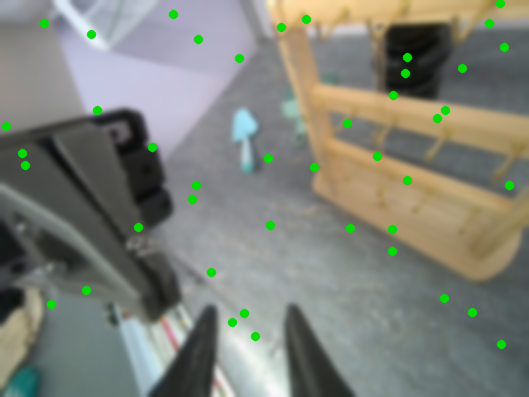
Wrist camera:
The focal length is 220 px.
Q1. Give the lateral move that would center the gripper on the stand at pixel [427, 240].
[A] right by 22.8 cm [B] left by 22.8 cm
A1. A

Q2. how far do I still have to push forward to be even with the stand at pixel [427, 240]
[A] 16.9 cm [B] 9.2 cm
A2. A

